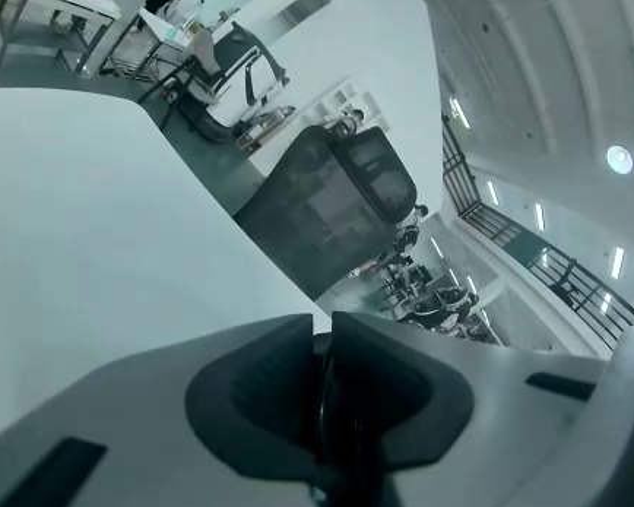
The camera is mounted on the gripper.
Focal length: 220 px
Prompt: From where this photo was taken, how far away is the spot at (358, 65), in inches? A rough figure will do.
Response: 97 in

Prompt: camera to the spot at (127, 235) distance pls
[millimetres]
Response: 228 mm

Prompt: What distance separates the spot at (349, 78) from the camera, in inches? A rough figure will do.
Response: 101 in

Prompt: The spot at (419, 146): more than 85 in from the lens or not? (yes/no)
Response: Yes

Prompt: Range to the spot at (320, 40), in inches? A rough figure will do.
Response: 90 in

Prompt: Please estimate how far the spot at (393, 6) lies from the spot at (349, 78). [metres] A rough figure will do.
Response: 1.48 m

